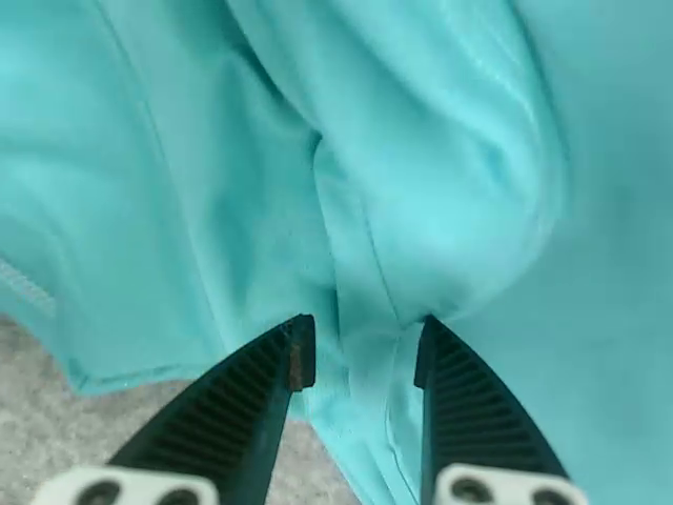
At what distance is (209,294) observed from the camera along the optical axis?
13.0 centimetres

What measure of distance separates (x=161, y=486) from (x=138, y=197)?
7.6 centimetres

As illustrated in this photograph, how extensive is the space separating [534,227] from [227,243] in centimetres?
7.9

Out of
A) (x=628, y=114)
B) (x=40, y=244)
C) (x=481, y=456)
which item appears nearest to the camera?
(x=481, y=456)

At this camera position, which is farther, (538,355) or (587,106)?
(538,355)

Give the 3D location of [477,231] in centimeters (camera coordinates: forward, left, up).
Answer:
(11.8, -3.3, 0.5)

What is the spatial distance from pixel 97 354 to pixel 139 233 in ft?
0.12

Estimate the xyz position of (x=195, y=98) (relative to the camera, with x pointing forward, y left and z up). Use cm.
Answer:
(11.0, 3.5, 3.6)

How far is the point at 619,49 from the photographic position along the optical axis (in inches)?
4.05

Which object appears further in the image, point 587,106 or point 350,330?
point 350,330

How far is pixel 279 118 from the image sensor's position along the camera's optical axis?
0.376 ft

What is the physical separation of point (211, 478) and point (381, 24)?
92mm

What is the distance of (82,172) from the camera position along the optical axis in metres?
0.12

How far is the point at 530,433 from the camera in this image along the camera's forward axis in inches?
3.43

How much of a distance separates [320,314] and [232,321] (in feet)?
0.08

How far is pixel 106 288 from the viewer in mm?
131

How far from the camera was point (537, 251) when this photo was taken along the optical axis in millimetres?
124

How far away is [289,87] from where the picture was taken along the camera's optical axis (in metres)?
0.11

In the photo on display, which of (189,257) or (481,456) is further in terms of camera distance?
(189,257)

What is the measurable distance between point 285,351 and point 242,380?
0.049ft

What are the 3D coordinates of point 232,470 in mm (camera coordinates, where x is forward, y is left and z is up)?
(80, 19, -37)

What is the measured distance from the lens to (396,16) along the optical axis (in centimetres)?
9.9

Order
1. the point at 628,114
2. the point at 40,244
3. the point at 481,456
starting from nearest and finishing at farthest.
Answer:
1. the point at 481,456
2. the point at 628,114
3. the point at 40,244
